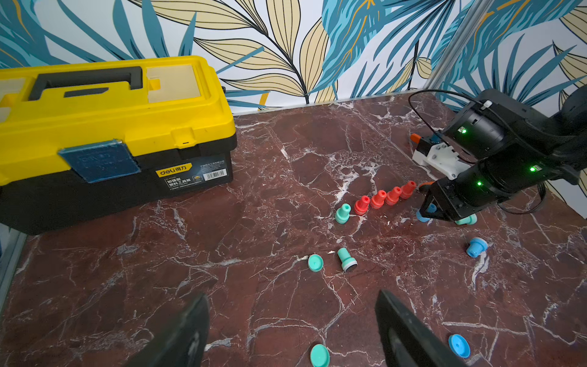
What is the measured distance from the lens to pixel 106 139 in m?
0.26

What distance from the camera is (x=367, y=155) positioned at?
53.8 centimetres

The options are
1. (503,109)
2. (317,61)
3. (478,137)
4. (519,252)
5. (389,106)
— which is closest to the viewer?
(503,109)

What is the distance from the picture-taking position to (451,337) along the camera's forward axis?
31.7cm

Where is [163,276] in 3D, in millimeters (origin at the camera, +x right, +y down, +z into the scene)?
(-204, 138, 322)

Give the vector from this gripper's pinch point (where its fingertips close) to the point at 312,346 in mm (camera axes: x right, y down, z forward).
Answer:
(28, 170, 200)

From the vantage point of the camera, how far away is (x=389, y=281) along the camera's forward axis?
36.0cm

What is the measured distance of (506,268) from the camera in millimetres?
402

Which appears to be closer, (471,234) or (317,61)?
(471,234)

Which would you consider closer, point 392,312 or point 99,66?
point 392,312

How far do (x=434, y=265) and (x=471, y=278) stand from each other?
67mm

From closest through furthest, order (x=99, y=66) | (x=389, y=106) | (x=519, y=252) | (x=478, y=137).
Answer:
(x=478, y=137), (x=99, y=66), (x=519, y=252), (x=389, y=106)

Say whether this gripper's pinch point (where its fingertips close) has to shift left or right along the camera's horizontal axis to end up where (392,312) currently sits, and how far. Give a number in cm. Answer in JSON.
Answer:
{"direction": "right", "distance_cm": 3.8}

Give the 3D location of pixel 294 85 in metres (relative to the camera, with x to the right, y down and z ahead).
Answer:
(0.004, -0.271, 0.611)

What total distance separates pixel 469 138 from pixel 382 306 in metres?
0.30

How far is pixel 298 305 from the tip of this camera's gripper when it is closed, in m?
0.26

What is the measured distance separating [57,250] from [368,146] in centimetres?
65.5

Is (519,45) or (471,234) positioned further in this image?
(519,45)

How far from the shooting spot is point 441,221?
448 mm

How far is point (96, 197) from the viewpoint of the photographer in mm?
320

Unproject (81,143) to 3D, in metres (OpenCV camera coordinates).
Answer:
(-0.263, -0.046, 0.254)

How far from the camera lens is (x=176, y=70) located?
0.34 m

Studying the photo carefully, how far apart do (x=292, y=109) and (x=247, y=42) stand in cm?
19.7

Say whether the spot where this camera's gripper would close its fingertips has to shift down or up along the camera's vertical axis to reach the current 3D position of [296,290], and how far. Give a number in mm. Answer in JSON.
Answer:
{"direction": "down", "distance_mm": 113}

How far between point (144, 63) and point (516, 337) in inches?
28.96

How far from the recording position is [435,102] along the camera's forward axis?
29.48 inches

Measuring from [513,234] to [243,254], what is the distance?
578mm
